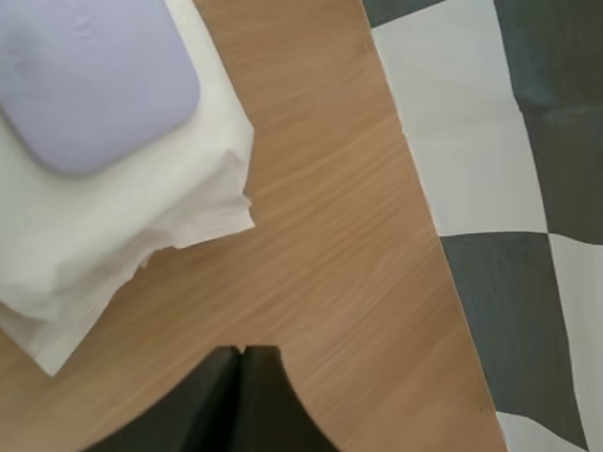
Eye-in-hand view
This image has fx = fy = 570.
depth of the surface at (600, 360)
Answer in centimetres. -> 35.0 centimetres
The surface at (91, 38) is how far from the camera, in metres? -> 0.173 metres
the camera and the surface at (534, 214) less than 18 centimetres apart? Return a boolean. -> False
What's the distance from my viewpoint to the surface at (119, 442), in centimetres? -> 7.3 centimetres
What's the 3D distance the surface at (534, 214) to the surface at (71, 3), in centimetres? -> 28.6 centimetres
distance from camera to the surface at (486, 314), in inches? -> 16.1 inches
